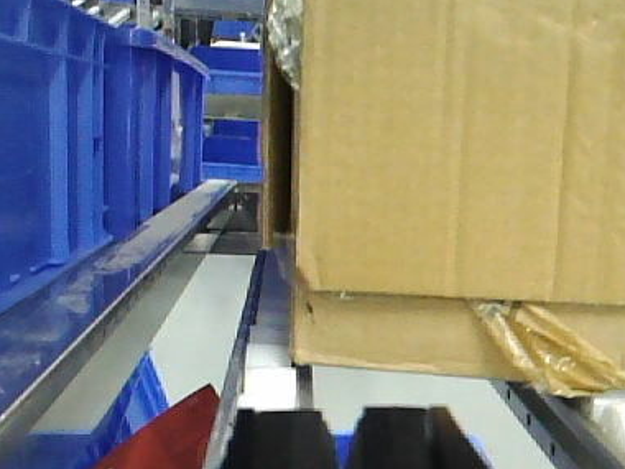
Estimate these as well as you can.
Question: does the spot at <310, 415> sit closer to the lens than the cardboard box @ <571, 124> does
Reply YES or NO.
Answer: YES.

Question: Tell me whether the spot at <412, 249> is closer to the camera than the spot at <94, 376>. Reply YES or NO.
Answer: YES.

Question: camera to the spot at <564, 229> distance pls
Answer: ~32.1 centimeters.

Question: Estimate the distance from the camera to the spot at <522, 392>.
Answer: ~35.3 centimeters.

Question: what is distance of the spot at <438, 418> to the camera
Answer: ~11.1 centimeters.

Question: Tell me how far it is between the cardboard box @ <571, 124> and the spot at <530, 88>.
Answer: ~2.2 centimeters.

